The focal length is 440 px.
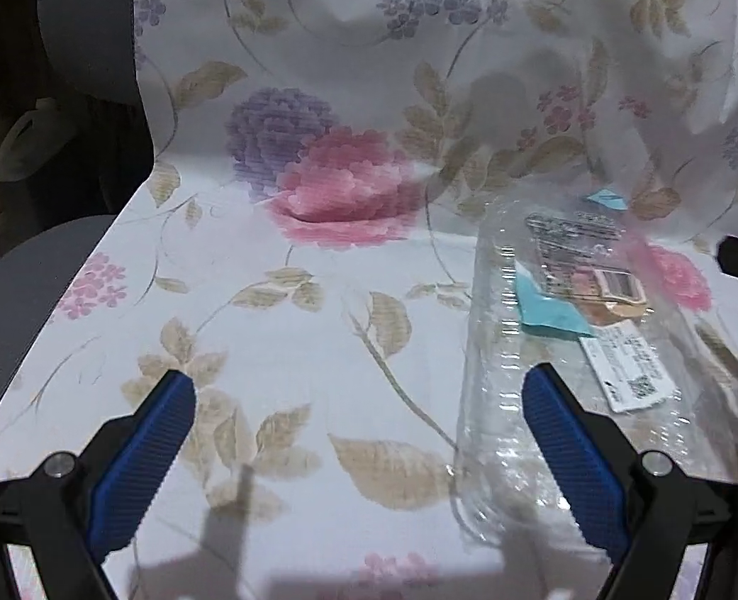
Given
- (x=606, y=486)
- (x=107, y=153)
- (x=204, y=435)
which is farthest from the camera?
(x=107, y=153)

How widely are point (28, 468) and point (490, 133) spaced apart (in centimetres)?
32.9

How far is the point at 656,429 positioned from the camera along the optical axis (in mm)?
179

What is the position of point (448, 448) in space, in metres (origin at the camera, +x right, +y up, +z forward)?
(0.034, -0.064, 0.180)

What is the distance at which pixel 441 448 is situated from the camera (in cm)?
18.0

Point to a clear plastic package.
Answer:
[565,346]

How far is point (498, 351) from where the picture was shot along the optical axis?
219 millimetres

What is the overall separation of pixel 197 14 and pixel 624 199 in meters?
0.35

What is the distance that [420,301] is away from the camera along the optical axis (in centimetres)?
24.8

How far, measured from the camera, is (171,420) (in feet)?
0.32

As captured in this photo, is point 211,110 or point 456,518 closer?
point 456,518

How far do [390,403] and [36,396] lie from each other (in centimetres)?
17.8

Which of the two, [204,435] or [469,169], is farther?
[469,169]

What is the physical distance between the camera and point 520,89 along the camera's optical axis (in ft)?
0.81

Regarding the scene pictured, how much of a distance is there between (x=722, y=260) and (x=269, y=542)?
24.3cm

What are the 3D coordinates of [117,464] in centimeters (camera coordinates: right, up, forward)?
(-4.9, -3.4, 7.2)

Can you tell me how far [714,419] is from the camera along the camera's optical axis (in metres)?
0.18

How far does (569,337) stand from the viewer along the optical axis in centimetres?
22.3
